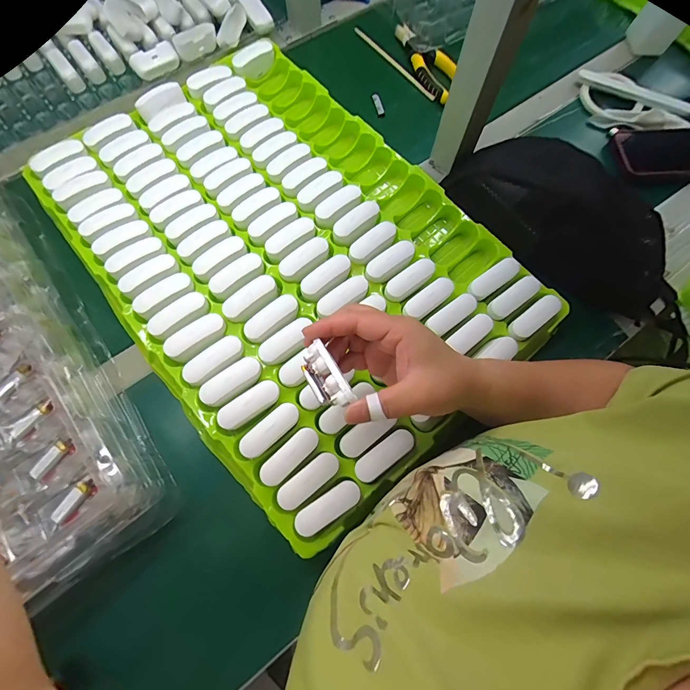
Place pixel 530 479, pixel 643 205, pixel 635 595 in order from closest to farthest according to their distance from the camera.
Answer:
pixel 635 595 < pixel 530 479 < pixel 643 205

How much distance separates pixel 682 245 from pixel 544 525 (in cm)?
50.2

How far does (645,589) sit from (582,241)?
1.104 ft

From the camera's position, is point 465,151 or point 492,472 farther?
point 465,151

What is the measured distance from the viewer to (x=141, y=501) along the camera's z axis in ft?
1.114

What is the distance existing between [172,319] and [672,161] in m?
0.764

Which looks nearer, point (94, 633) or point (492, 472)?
point (492, 472)

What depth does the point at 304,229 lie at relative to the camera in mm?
415

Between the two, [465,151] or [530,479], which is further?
[465,151]

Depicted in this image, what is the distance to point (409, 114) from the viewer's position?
1.677 feet

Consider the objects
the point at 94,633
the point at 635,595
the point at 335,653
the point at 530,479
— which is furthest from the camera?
the point at 94,633

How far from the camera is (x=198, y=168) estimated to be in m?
0.448

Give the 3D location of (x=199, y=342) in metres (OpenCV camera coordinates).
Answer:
(-0.152, -0.002, 0.372)

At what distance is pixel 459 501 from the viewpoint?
0.802 ft

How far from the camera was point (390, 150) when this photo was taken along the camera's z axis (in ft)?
1.508

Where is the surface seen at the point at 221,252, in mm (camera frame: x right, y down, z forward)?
(-140, -105, 403)

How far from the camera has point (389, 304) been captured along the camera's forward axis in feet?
1.311

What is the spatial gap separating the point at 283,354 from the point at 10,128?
48.5 cm

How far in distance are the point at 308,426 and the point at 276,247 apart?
0.661 ft

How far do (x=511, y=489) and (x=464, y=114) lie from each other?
40.4cm

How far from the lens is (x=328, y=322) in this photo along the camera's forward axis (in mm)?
284

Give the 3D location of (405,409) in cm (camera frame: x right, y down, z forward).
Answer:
(4.5, 4.8, 26.3)

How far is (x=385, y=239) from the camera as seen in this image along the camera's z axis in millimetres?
422
